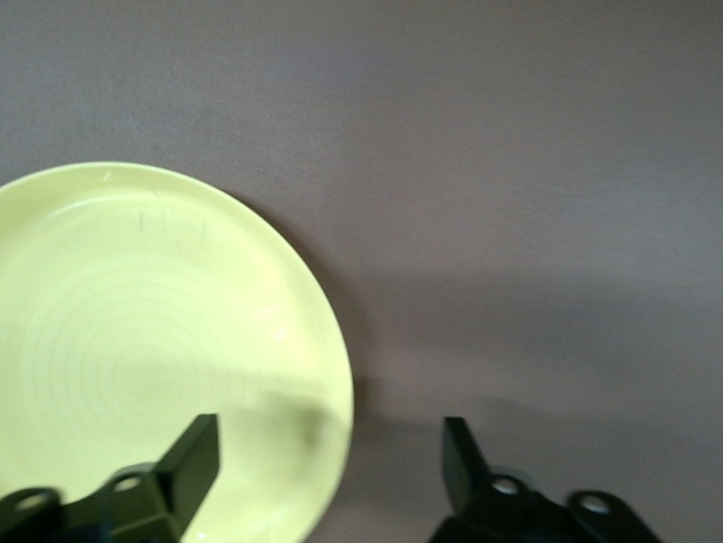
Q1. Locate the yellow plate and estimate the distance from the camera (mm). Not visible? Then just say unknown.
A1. <147, 351>, 188 mm

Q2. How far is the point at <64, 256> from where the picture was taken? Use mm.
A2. about 183 mm

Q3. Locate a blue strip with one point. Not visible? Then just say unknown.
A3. unknown

